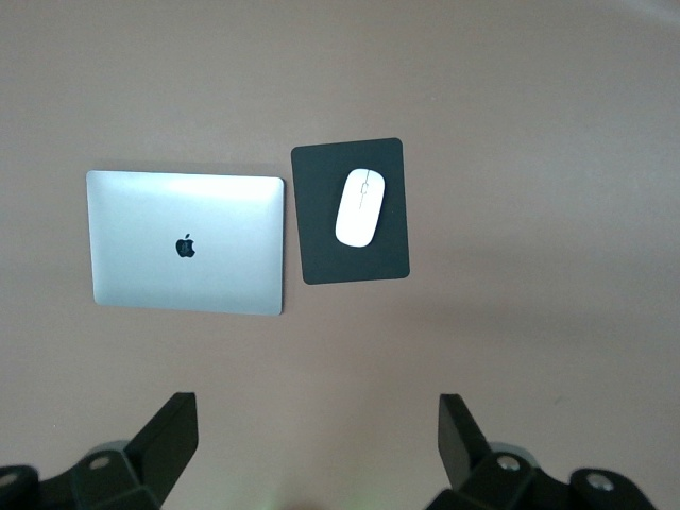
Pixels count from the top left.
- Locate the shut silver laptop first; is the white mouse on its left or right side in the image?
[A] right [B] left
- [A]
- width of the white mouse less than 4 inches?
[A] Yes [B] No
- [A]
